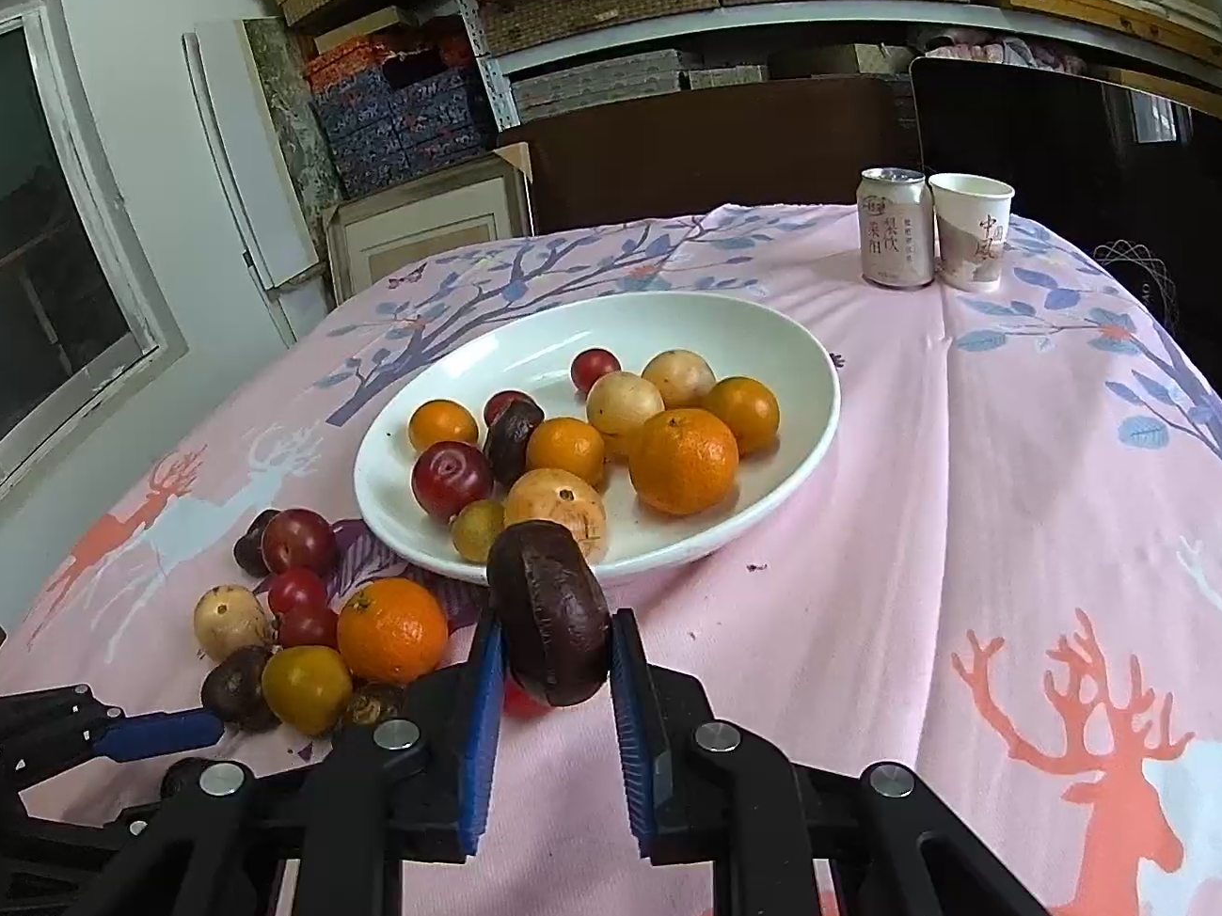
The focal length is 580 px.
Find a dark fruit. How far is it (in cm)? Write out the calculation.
Location: (452, 473)
Edge pixels: (416, 499), (483, 455)
Size in the image = sqrt((483 - 416)^2 + (499 - 455)^2) = 80 px
Real size ≈ 3.8 cm
Distance = focal length * real size / size in the image = 580 * 3.8 / 80 = 27.6 cm
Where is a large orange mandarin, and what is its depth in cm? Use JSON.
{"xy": [390, 635], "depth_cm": 20.7}
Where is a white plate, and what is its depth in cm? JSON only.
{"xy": [740, 338], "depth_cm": 33.2}
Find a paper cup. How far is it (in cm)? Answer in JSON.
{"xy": [970, 206], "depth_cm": 30.8}
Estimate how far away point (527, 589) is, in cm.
11.9
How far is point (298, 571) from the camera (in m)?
0.265
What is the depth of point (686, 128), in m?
1.035
